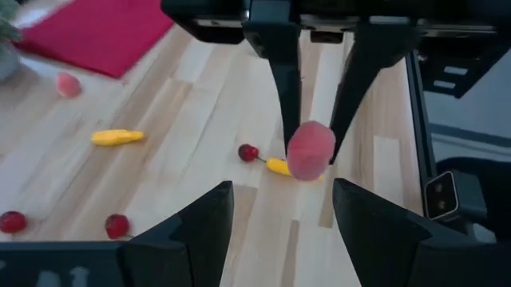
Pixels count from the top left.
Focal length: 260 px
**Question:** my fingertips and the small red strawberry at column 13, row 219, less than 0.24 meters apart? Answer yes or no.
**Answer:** no

